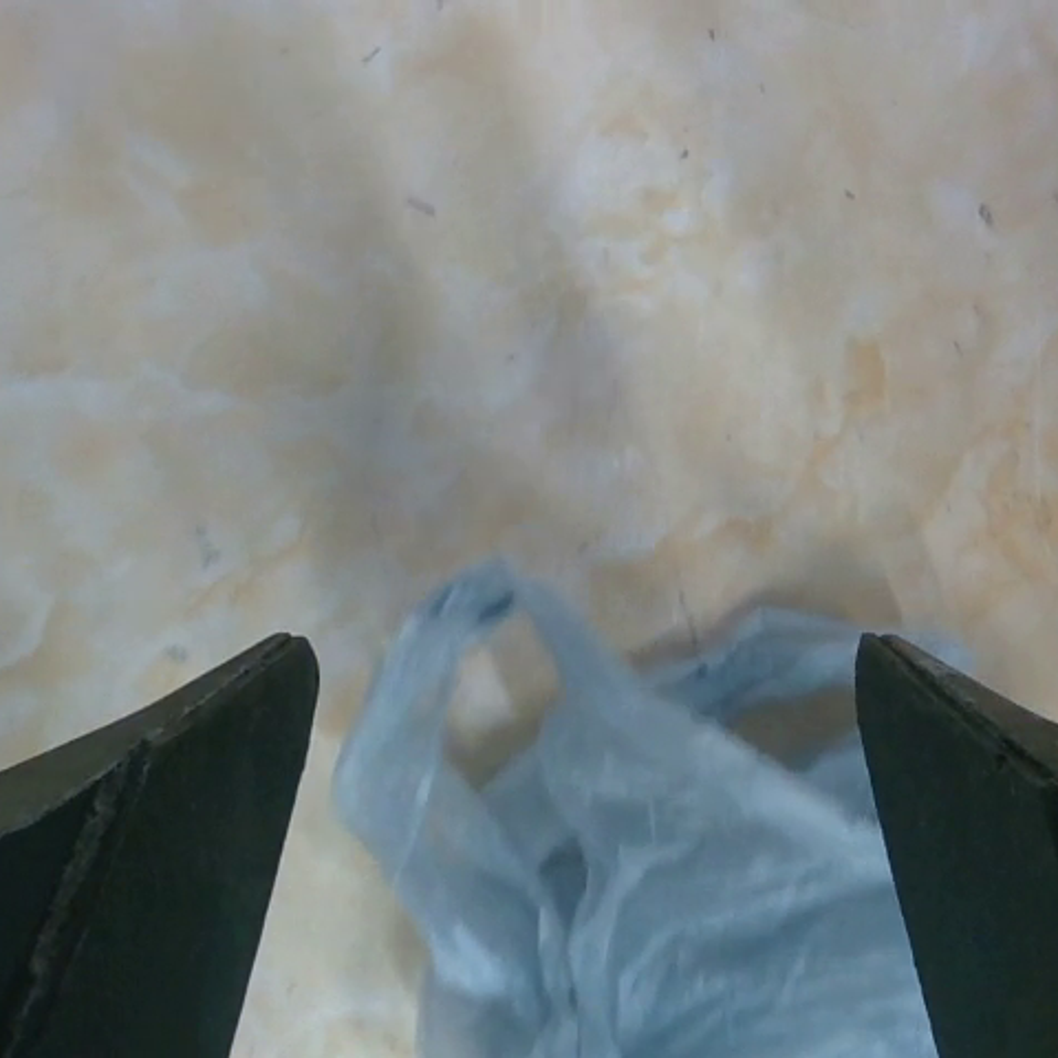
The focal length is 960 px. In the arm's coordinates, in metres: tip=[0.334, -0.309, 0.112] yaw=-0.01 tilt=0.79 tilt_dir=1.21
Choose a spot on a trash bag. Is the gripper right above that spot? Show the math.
Trash bag: at (646, 893)
Spot straight below the gripper: (463, 558)
Error right in the picture ≈ 0.027 m
Error up in the picture ≈ -0.065 m
Picture right, in the arm's axes = (cos(yaw), sin(yaw)) = (cos(-0.01), sin(-0.01)) = (1.000, -0.010)
Picture up, in the arm's axes = (-sin(yaw), cos(yaw)) = (0.010, 1.000)
Move = error right × picture right + error up × picture up = 0.027 × (1.000, -0.010) + (-0.065) × (0.010, 1.000) = (0.026, -0.065) m
Target = tip + move = (0.334, -0.309) + (0.026, -0.065) = (0.360, -0.374) m
Distance to move = √(0.026² + (-0.065)²) = 0.070 m
Lined up (within 0.02 m)? 0.070 ≥ 0.02, so no
